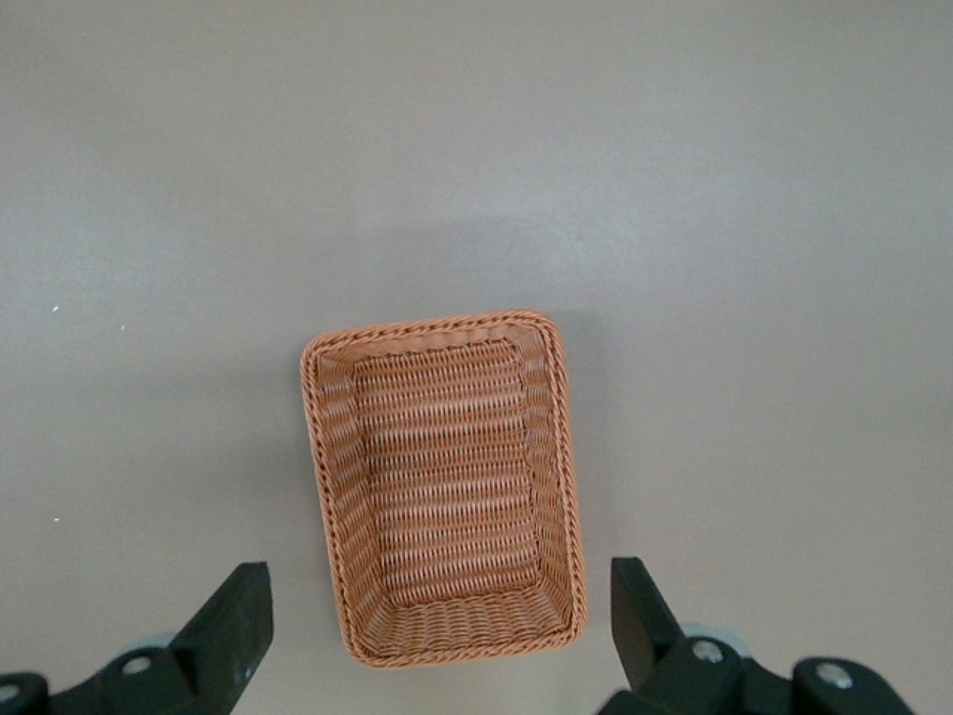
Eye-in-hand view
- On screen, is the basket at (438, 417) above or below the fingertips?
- Above.
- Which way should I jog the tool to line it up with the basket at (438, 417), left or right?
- Left.
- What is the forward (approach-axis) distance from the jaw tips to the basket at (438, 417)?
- Around 0.42 metres.
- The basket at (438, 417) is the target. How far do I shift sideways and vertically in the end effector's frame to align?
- 0.03 metres to the left / 0.05 metres down.
